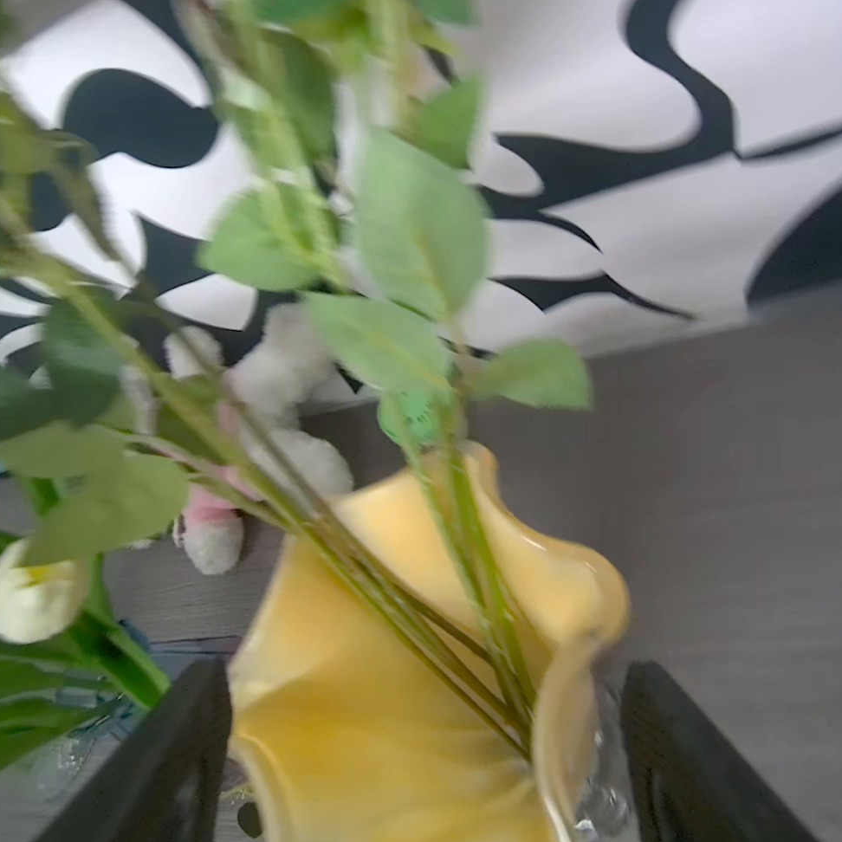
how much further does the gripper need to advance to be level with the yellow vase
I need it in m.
0.048 m
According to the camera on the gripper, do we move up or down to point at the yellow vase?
down
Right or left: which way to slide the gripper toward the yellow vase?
left
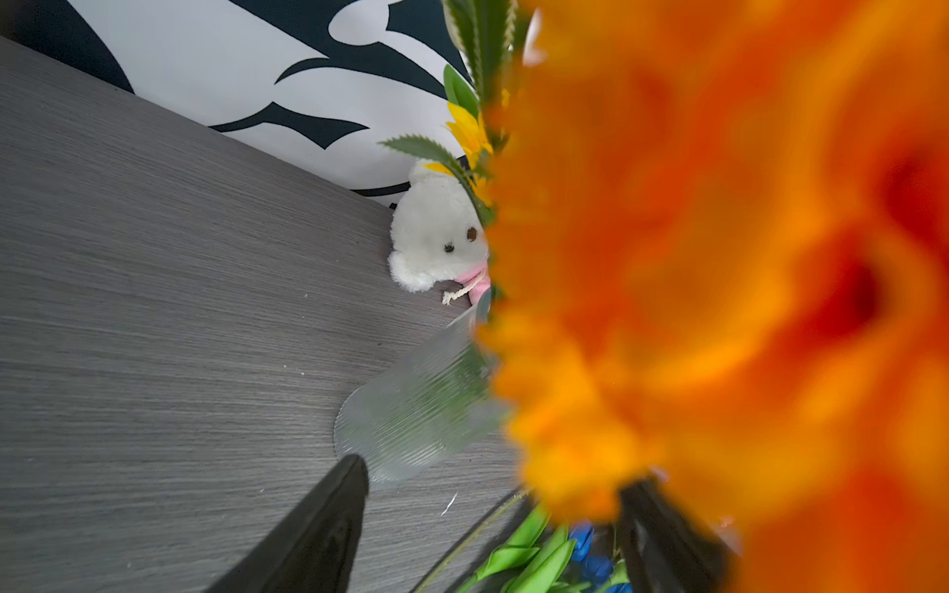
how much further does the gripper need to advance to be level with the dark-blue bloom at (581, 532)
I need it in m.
0.142 m
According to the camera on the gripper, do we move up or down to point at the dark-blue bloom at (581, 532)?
down
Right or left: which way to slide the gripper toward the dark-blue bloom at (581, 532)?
right
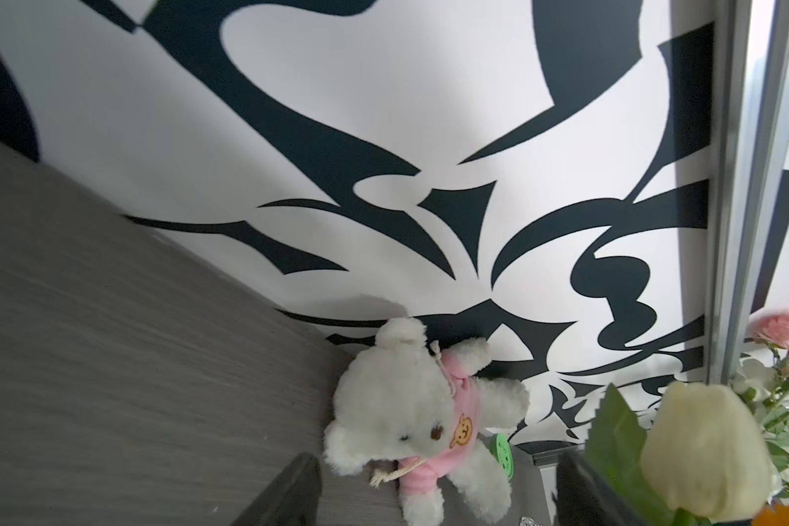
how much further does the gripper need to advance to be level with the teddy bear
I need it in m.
0.169 m
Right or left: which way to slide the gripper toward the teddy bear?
left
